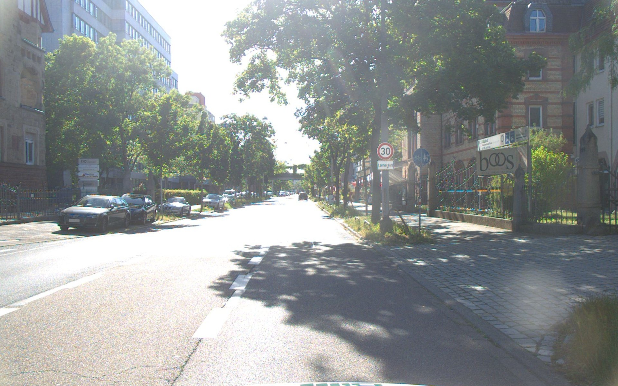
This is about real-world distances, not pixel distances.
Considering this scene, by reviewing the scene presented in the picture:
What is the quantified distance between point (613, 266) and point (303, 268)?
5815 mm

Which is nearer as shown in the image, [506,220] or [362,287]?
[362,287]

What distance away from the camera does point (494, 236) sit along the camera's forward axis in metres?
15.5

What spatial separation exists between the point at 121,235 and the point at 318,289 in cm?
1554

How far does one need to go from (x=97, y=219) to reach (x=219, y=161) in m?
35.5

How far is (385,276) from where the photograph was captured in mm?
9695

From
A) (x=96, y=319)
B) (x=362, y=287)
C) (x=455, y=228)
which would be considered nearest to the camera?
(x=96, y=319)

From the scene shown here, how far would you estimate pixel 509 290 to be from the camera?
25.6ft

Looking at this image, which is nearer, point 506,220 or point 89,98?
point 506,220

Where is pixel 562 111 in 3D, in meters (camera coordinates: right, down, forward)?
(16.13, -4.85, 33.72)

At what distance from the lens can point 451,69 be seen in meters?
19.3

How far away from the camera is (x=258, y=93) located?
2463cm

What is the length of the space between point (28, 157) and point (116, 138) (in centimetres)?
1793

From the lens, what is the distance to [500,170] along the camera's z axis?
21.3 meters

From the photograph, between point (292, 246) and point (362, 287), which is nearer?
point (362, 287)

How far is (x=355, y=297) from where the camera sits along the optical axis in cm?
774

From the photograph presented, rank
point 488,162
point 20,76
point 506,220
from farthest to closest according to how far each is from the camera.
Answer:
point 20,76 → point 488,162 → point 506,220

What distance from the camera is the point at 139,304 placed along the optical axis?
24.1ft

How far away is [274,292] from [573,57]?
6.05 meters

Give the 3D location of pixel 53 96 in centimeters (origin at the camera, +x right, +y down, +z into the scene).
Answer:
(-2173, -739, 4333)

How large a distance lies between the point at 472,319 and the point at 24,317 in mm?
5616

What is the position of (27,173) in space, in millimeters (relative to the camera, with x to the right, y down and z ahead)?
(-17679, -968, 32101)

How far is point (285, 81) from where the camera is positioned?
25.8 meters
